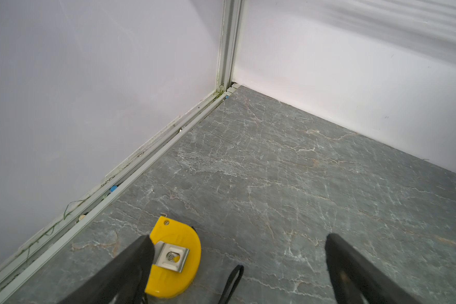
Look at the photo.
In this wrist-cam shot, should you move up or down to point straight at the yellow tape measure?
Answer:
down
Is the yellow tape measure positioned to the left or right of the gripper in this frame?
Answer:
left
Let me know the depth of the yellow tape measure. Measure in centimeters. A rough figure will do. Leave out the unit.
Answer:
16
